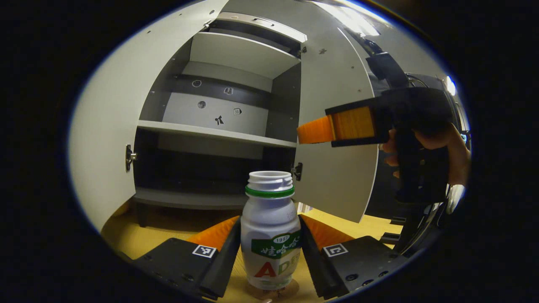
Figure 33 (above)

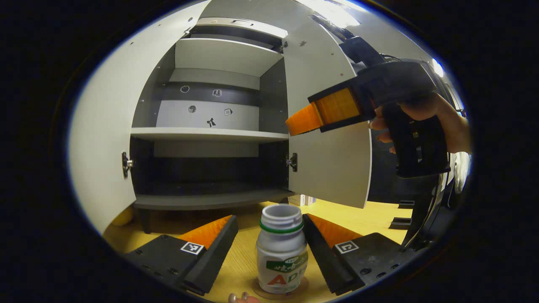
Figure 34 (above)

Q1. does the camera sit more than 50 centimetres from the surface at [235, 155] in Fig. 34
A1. yes

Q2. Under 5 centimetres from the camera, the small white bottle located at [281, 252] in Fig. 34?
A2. no

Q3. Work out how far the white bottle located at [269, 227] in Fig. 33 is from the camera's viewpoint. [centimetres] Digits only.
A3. 8.6

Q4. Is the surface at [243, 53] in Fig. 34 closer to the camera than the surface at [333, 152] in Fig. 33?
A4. no

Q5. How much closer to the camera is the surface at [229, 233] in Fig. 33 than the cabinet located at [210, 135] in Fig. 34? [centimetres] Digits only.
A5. 21.5

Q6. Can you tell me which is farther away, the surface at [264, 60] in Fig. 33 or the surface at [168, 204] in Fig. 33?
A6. surface at [264, 60] in Fig. 33

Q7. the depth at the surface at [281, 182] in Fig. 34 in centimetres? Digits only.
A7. 48.1

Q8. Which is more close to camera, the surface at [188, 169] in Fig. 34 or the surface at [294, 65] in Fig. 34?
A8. surface at [294, 65] in Fig. 34

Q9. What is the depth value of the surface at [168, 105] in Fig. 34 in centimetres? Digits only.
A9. 46.4

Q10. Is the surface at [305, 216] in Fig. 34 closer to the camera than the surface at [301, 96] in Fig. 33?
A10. yes

